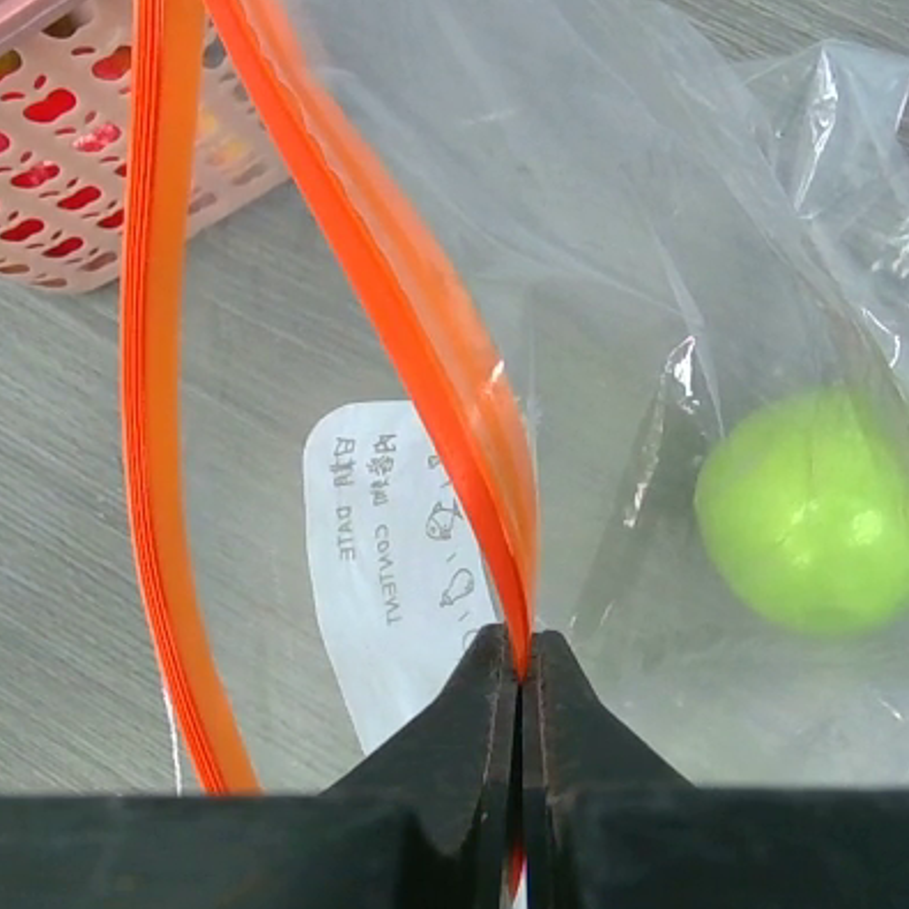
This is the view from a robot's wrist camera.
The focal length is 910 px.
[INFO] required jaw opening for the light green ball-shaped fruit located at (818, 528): 69 mm
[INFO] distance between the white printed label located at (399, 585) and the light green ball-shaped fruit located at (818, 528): 154 mm
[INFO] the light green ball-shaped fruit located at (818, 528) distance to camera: 281 mm
